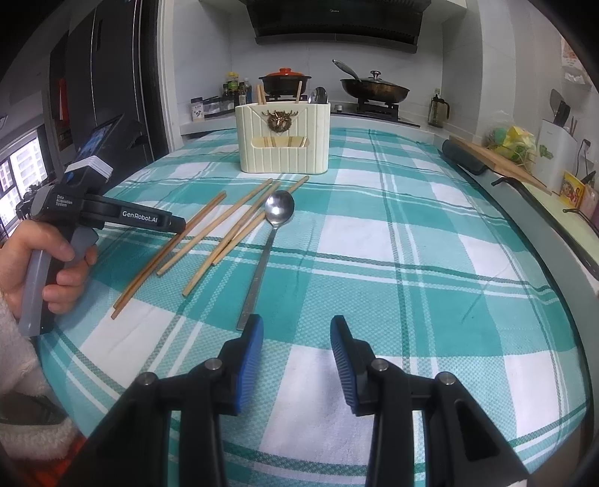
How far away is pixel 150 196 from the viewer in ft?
1.12

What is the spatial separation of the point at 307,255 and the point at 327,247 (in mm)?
24

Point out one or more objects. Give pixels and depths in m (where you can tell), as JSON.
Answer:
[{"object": "knife block", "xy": [558, 146]}, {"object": "cutting board", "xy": [497, 160]}, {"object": "clay pot", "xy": [284, 80], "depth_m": 0.795}, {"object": "pan", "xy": [374, 87], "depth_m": 0.703}]

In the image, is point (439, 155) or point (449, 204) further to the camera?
point (439, 155)

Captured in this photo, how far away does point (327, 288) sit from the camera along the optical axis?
7.27 inches

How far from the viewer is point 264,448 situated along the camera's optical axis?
9.2 centimetres

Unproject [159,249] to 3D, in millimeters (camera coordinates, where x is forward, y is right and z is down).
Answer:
(227, -153, -11)

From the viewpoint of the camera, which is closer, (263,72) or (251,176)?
(251,176)

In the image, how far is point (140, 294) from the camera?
17.5 centimetres

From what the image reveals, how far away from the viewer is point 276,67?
1.00m

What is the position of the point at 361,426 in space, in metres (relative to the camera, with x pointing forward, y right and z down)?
(0.100, 0.037, 0.093)

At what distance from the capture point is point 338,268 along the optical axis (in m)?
0.20

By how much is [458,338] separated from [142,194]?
1.649 feet

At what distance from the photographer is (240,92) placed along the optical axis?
1032 mm

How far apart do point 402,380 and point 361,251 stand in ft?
0.55

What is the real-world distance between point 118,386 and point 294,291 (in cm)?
15.9

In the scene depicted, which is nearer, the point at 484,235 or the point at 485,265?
the point at 485,265

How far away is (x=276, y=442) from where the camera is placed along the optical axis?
0.310 ft
